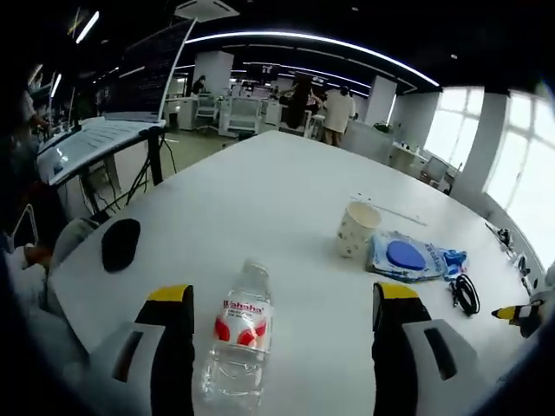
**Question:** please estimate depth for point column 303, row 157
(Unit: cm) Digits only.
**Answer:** 69.0

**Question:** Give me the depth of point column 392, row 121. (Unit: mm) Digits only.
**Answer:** 5146

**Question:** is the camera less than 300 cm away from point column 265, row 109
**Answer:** No

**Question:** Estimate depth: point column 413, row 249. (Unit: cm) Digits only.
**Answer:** 32.0

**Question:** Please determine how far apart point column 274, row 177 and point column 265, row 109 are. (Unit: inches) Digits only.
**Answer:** 193.2

